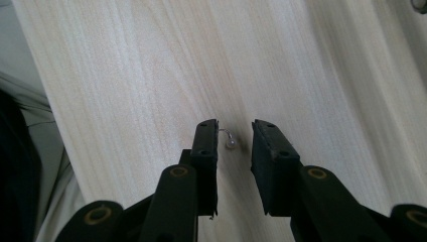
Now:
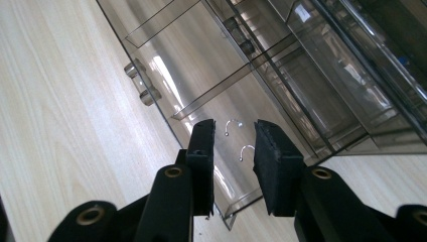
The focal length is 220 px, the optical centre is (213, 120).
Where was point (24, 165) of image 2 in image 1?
[98, 91]
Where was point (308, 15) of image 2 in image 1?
out of view
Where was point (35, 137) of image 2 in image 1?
[118, 47]
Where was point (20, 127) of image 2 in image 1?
[91, 25]
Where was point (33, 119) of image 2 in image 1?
[114, 15]
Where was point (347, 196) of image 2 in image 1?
on the gripper
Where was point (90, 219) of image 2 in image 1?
on the gripper
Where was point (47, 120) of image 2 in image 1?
[140, 20]
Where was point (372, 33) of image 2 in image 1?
moved
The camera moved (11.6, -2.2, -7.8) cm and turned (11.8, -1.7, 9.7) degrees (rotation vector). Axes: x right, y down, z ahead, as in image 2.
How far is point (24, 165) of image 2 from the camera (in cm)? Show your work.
In image 1: (98, 91)
Lens distortion: small
Corrected for the turn = (98, 91) rotated by (-11.8, 1.7, -9.7) degrees = (106, 155)
Shift in x = 106 − 24 = 82 px
Pixels from centre = 106 − 213 = -107 px
Depth = (focal length × move right − pixels from centre × move ahead) ÷ shift = (220 × 11.6 − (-107) × (-7.8)) ÷ 82 = (2552 − 834.6) ÷ 82 = 1717.4 ÷ 82 = 20.9 cm
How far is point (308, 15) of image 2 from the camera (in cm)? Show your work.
In image 1: out of view, so can't triangulate
Depth ≈ 10.0 cm
